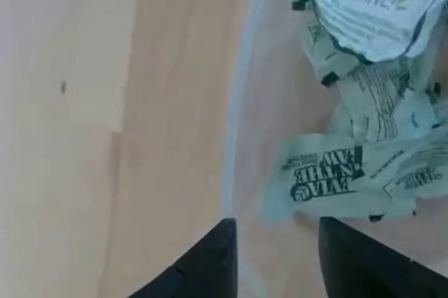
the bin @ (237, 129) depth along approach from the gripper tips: 5.3cm
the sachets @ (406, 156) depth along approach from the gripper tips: 2.0cm
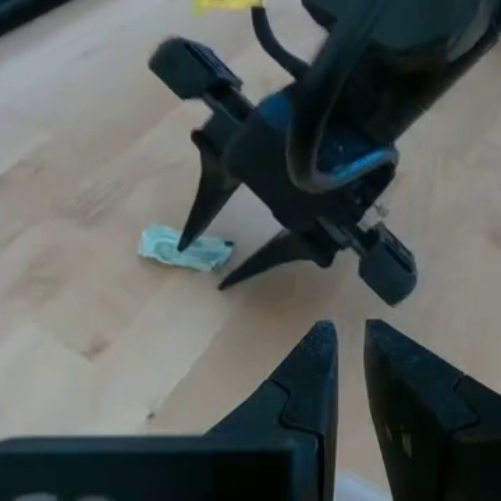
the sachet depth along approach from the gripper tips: 18.2cm
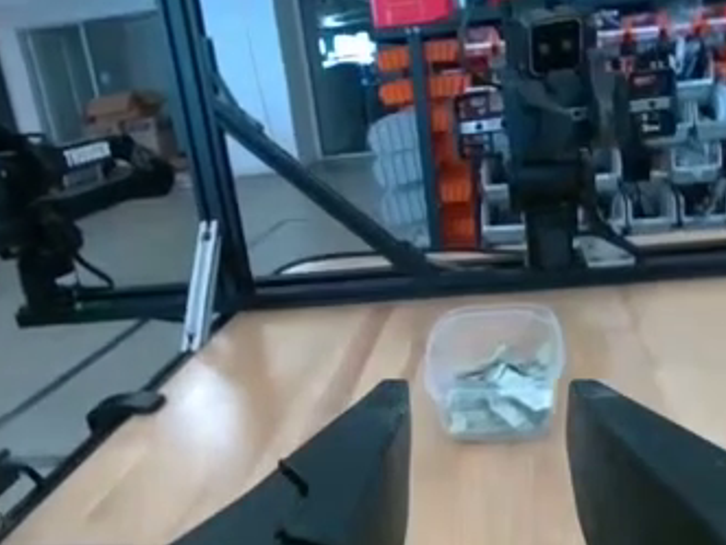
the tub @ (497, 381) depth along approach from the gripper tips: 33.7cm
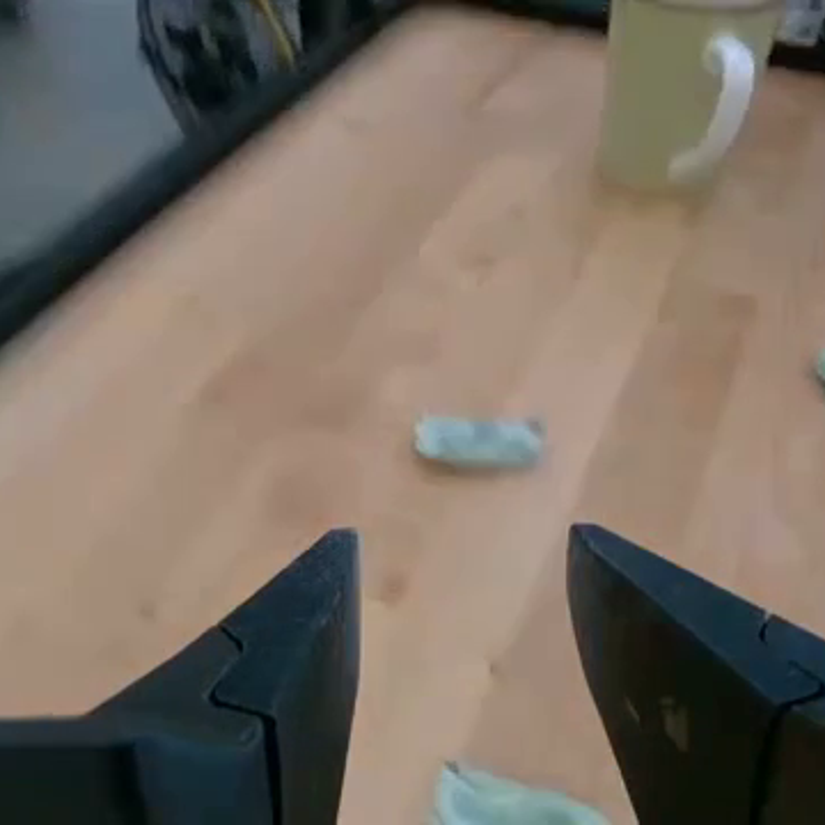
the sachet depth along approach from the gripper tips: 22.5cm
